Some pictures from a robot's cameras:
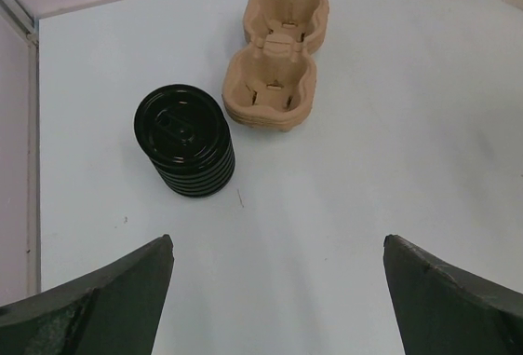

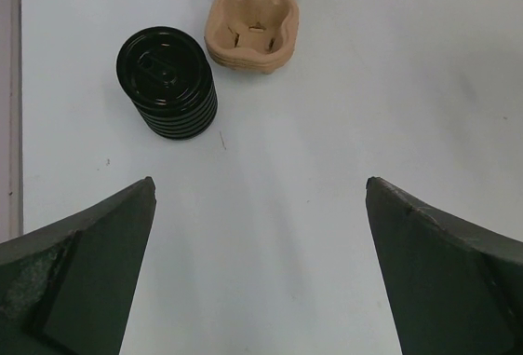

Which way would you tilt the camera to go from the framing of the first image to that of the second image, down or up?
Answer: down
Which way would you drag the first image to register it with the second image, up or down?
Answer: up
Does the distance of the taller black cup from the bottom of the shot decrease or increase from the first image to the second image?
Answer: increase
